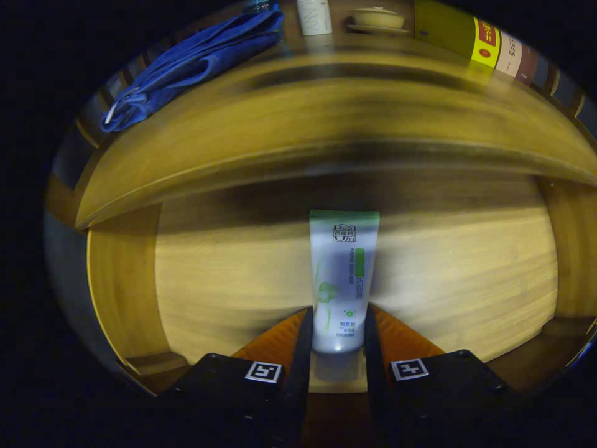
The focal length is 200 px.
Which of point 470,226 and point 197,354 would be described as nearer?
point 470,226

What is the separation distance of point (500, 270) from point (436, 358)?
15.6cm

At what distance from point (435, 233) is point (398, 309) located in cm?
8.1

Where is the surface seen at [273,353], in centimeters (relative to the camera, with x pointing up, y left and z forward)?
(-7.4, 1.7, 8.3)

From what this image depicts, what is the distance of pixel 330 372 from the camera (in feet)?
0.356

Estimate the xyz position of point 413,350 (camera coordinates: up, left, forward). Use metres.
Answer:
(-0.071, -0.052, 0.069)

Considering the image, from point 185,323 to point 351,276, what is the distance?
7.99 inches

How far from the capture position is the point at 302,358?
0.081 meters

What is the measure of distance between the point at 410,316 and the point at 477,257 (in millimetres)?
88

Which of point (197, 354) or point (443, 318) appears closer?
point (443, 318)

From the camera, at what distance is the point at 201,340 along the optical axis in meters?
0.176

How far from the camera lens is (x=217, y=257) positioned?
7.08 inches

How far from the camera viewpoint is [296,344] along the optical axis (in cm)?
9.3

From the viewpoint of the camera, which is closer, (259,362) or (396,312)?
(259,362)

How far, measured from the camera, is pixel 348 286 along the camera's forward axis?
4.86 inches

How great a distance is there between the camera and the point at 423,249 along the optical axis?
0.467 ft

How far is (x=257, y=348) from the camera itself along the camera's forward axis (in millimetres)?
89

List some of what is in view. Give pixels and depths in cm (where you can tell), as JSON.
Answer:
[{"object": "pale cylindrical container", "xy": [314, 15]}, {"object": "yellow box", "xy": [452, 34]}, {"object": "crumpled blue cloth", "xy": [197, 59]}, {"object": "small lidded bowl", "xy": [379, 18]}, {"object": "open wooden drawer", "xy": [471, 274], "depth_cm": 12.8}, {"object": "countertop", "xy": [334, 118]}]
